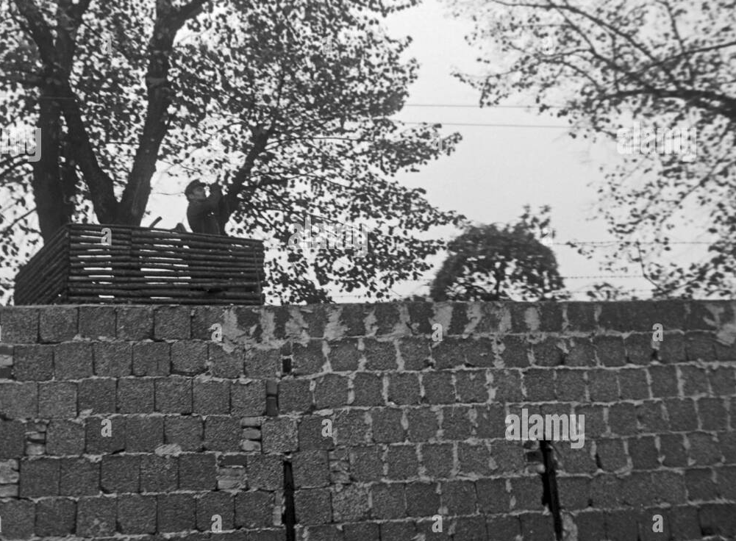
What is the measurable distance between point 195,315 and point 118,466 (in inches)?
45.0

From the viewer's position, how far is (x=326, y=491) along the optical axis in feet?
23.4

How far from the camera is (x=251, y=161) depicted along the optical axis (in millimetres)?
11702

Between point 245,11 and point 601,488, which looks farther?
point 245,11

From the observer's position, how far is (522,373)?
7.72 metres

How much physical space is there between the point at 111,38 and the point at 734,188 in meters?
7.35

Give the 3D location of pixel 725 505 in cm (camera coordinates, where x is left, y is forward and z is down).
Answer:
(-271, 799, 178)

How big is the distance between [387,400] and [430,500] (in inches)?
29.8

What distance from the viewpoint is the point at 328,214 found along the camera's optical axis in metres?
11.8

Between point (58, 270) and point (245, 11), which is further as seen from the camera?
point (245, 11)

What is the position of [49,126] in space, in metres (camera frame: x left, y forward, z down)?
(3.41, 11.02, -1.55)

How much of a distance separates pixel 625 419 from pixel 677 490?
66cm

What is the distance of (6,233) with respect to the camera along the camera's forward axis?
36.3ft

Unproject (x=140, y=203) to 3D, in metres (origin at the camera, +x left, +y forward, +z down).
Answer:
(2.43, 10.99, -0.72)

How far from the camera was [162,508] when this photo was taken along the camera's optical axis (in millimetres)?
6810

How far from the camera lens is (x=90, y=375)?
688 cm

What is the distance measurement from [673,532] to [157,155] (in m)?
6.58

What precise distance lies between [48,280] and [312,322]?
220cm

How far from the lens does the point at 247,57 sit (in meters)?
11.8

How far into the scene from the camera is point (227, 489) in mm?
6951

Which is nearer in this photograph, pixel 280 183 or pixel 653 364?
pixel 653 364

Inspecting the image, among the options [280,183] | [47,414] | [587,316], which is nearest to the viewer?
[47,414]

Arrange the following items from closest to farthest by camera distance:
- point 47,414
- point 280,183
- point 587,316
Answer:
1. point 47,414
2. point 587,316
3. point 280,183
